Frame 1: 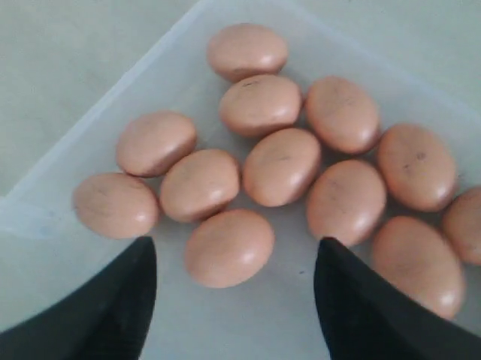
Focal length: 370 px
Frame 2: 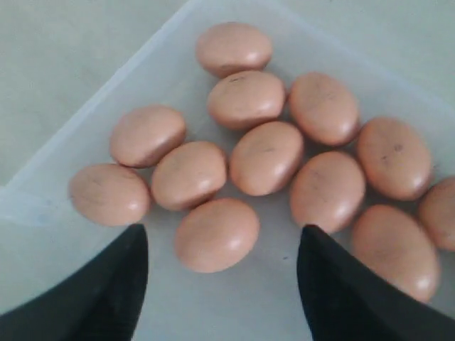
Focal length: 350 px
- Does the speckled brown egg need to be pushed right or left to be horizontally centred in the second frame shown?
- right
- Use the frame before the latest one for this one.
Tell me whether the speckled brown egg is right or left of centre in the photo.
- left
